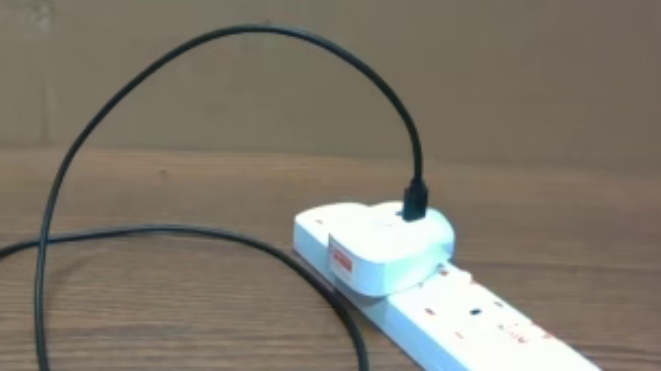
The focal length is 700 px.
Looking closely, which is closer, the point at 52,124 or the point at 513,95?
the point at 52,124

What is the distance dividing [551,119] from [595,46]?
0.069 meters

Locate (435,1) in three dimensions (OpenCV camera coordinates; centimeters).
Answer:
(8.2, -15.1, 59.9)

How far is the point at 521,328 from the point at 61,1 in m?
0.431

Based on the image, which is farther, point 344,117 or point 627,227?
point 344,117

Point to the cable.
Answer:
[152, 231]

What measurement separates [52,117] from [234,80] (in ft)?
0.551

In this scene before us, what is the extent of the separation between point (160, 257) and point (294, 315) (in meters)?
0.104

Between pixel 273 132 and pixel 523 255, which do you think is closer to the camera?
pixel 523 255

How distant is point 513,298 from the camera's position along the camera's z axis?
46.6 centimetres

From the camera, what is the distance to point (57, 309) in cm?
39.8

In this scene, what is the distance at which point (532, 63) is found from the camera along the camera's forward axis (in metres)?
0.631

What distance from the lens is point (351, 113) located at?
0.632m

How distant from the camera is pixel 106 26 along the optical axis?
57.4 centimetres

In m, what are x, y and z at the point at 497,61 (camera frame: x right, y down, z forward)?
(0.136, -0.105, 0.628)

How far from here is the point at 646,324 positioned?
45.9 centimetres

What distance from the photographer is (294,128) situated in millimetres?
632

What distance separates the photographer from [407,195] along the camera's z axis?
41.3cm
